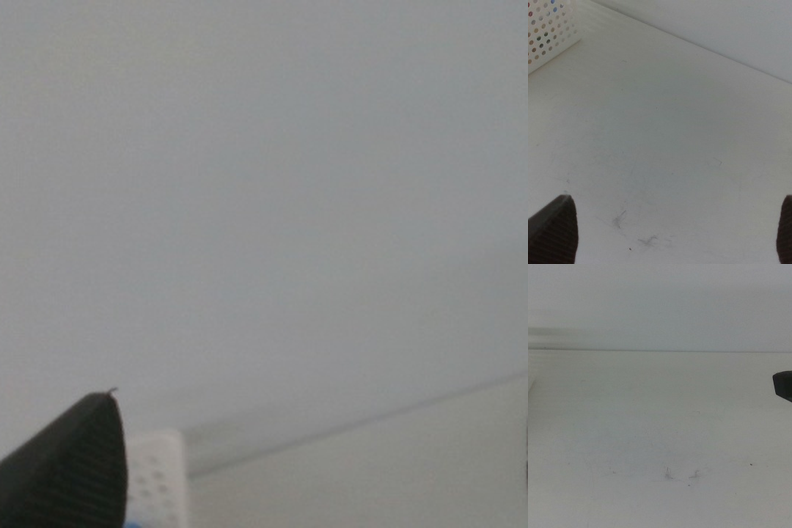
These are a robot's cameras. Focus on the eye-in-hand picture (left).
The distance from the camera to the spot at pixel (336, 361) is 72.7 cm.
Along the camera's viewing axis, the spot at pixel (87, 481) is 10.1 cm out.
The estimated depth of the spot at pixel (304, 71) from the camera is 56.3 cm.
